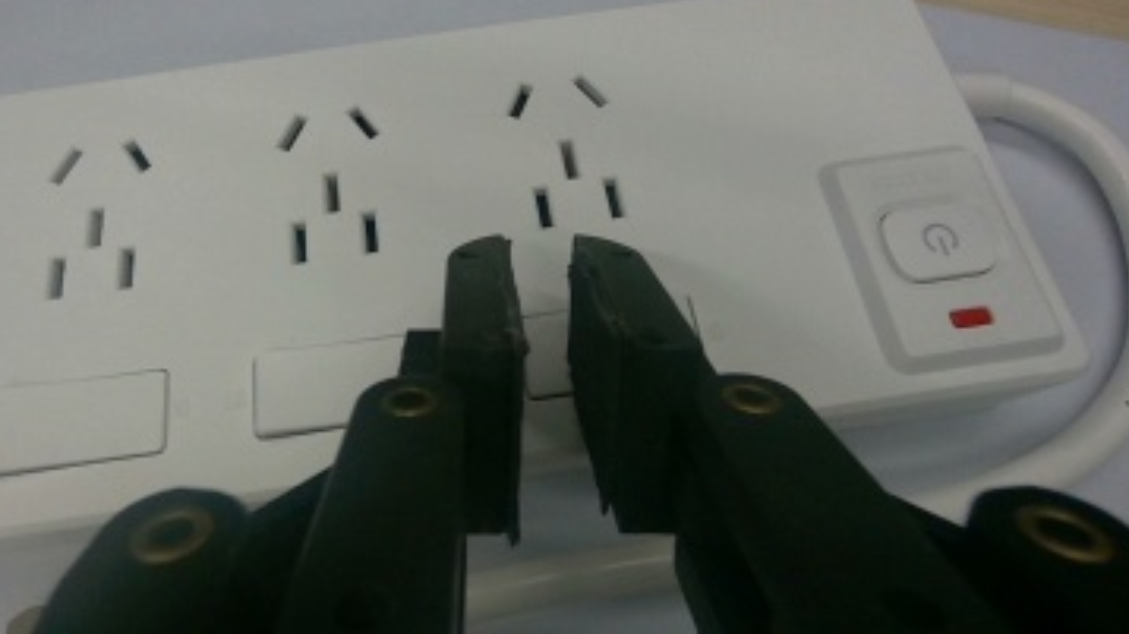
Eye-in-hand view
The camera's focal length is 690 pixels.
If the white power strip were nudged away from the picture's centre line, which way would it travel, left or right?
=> Left
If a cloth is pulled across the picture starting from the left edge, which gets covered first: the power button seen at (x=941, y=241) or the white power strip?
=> The white power strip
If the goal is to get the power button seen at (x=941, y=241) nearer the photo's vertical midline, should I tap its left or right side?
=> Right
